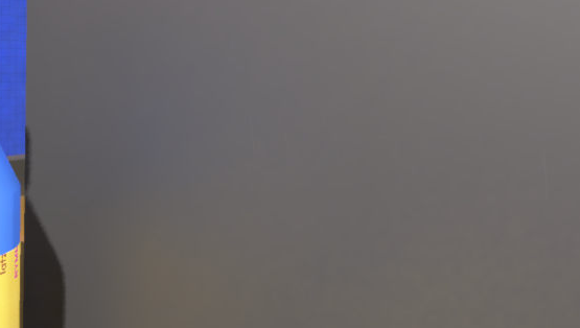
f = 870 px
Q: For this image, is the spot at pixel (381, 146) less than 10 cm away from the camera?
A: No
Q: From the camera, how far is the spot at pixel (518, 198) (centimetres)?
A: 26.0 cm
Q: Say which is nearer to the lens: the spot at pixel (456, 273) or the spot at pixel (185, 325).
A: The spot at pixel (456, 273)
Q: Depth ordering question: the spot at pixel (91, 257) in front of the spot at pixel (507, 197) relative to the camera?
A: No
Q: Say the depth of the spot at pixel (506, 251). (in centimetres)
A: 26.4 cm
